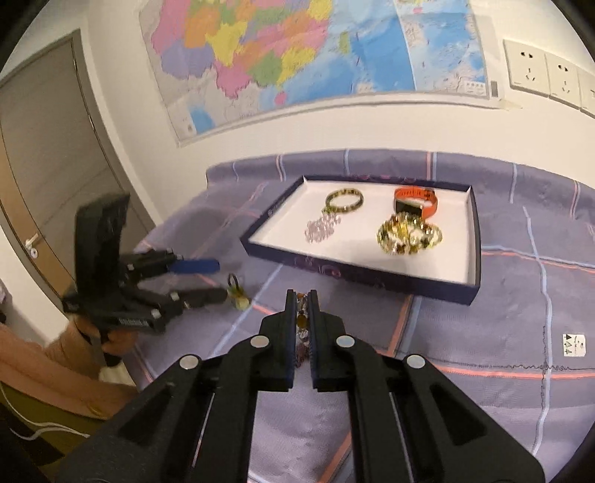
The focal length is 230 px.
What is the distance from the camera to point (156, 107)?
64.7cm

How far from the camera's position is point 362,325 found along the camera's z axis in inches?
7.87

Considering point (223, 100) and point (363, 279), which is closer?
point (363, 279)

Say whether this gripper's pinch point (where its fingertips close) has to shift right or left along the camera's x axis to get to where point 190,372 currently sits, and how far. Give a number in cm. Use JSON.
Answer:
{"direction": "left", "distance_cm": 3.8}

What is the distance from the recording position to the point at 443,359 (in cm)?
14.6

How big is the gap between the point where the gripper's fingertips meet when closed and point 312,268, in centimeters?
13.5

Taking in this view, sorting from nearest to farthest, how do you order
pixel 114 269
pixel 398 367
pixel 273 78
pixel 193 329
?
pixel 398 367
pixel 114 269
pixel 193 329
pixel 273 78

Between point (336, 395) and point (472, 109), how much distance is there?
44.2 cm

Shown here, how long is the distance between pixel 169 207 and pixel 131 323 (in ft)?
4.02

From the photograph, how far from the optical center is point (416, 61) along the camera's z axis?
0.820 feet

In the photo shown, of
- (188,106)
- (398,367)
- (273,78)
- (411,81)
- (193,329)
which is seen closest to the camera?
(398,367)

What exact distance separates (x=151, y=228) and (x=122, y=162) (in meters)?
0.51

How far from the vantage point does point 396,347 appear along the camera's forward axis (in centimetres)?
17.1

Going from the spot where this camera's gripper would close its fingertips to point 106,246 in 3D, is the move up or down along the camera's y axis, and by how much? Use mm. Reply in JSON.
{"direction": "up", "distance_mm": 30}

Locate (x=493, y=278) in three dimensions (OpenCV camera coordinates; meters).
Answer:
(0.210, 0.042, 0.178)

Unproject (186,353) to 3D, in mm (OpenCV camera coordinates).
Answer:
(-134, 134, 221)

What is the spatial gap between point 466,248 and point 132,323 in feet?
1.15

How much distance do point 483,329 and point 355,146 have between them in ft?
1.29

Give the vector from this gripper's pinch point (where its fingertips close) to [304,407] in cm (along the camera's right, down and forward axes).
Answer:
(0.3, 10.3, 2.3)

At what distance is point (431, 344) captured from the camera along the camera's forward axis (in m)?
0.16

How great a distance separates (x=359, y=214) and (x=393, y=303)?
0.509ft

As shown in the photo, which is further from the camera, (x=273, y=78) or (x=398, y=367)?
(x=273, y=78)

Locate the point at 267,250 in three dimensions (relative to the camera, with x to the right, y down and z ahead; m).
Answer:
(-0.041, 0.015, 0.292)

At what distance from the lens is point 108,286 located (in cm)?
15.4

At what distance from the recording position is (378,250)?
26.4cm

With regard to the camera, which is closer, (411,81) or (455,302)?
(455,302)

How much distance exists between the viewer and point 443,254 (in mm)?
228
